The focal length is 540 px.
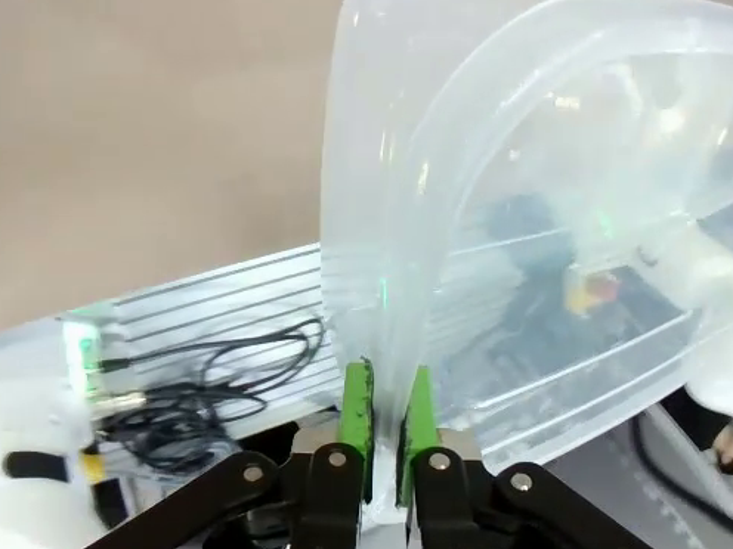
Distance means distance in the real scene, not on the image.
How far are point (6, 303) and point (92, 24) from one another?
19.1cm

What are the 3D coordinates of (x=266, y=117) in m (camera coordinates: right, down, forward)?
(-0.060, -0.094, 0.308)

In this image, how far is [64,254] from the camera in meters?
0.30

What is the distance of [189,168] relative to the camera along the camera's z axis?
306 millimetres

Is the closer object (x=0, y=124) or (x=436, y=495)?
(x=436, y=495)

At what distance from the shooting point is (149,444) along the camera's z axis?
0.65 m

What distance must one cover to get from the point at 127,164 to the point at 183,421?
0.46 meters

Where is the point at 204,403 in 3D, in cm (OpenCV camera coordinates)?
(-20.8, 16.7, 65.8)

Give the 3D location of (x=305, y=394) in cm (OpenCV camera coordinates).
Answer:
(-9.2, 18.2, 79.3)

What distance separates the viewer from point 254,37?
27.0 cm

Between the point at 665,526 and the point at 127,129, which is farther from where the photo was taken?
the point at 665,526

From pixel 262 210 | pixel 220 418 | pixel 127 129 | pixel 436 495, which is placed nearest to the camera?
pixel 436 495

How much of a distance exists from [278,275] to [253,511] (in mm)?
522

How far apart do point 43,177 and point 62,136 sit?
1.10 inches

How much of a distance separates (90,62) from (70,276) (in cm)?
14.3

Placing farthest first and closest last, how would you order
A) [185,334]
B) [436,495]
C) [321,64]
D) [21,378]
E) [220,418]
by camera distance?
1. [220,418]
2. [185,334]
3. [21,378]
4. [321,64]
5. [436,495]

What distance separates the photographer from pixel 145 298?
532 mm

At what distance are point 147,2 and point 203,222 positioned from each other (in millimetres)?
149

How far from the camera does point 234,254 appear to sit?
0.37 metres

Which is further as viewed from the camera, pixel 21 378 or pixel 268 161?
pixel 21 378

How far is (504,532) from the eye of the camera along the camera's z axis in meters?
0.10

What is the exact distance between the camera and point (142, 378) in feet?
1.87

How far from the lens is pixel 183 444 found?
675 mm
